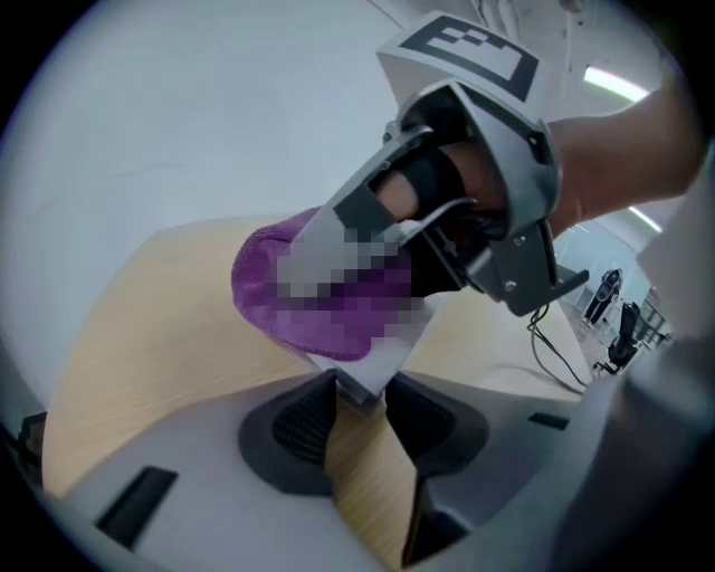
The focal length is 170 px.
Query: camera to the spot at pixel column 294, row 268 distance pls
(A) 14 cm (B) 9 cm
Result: B
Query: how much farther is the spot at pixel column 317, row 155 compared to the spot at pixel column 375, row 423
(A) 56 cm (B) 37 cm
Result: A
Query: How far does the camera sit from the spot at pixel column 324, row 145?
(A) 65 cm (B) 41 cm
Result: A
